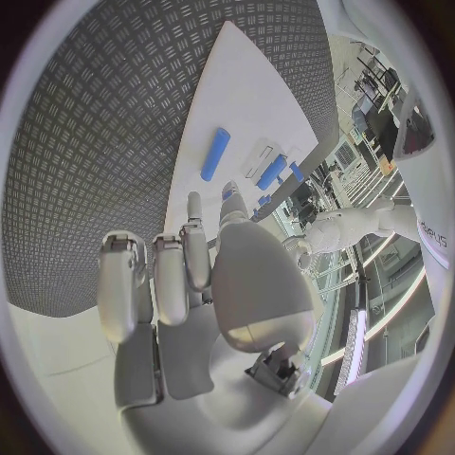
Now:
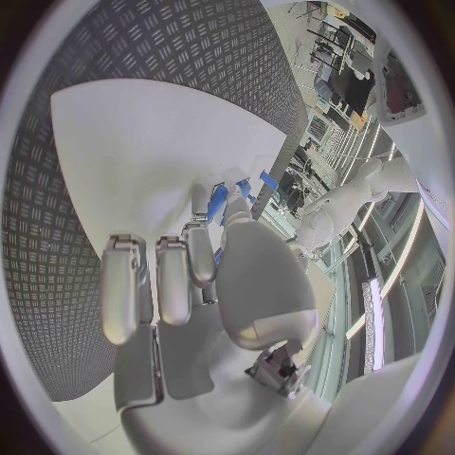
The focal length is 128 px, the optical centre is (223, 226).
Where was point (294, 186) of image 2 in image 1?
[309, 199]
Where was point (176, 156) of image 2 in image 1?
[256, 108]
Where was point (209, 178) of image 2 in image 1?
[264, 138]
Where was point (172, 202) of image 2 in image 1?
[239, 138]
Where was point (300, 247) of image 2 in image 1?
[306, 246]
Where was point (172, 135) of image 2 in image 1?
[260, 93]
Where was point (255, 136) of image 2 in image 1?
[297, 128]
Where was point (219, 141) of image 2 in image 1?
[278, 116]
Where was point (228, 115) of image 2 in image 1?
[289, 102]
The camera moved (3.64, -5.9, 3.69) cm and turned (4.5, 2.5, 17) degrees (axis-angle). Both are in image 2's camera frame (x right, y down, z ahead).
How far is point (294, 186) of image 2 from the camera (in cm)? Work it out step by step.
Same point in image 1: (309, 199)
Lens distortion: too large to triangulate
Depth ≈ 161.3 cm
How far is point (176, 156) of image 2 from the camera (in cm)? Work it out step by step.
Same point in image 1: (256, 108)
Lens distortion: too large to triangulate
Depth ≈ 8.9 cm
